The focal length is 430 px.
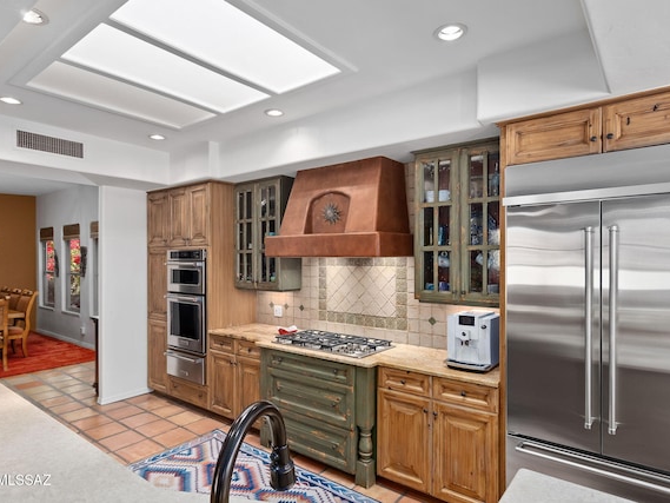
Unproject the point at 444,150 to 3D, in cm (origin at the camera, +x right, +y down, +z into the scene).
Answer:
(76, -71, 301)

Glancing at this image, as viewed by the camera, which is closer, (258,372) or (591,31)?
(591,31)

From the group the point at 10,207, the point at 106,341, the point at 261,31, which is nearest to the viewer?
the point at 261,31

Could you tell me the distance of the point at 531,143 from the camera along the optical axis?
7.89 ft

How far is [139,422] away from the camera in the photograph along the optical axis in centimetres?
404

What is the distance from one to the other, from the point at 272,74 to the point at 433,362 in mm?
2161

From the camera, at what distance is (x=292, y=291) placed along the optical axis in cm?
431

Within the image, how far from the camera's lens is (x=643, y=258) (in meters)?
2.05

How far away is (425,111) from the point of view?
2.83 m

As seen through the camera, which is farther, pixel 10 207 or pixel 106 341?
pixel 10 207

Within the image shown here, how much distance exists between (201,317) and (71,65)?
2.47 m

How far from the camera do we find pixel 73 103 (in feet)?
9.99

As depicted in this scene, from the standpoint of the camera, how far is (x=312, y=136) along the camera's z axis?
342cm

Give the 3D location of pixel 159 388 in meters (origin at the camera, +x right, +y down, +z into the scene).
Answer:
(-1.95, 1.52, 4.72)

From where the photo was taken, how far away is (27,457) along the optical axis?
51.7 inches

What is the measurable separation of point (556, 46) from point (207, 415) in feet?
13.6

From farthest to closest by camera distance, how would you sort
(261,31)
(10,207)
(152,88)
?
(10,207)
(152,88)
(261,31)

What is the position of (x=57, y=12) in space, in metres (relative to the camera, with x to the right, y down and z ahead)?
(-1.27, -1.10, 1.94)

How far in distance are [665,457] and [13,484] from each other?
2572mm

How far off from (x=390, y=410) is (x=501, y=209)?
1.51 metres

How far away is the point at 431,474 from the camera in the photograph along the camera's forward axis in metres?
2.74

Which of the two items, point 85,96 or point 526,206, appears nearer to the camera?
point 526,206

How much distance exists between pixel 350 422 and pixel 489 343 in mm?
1106
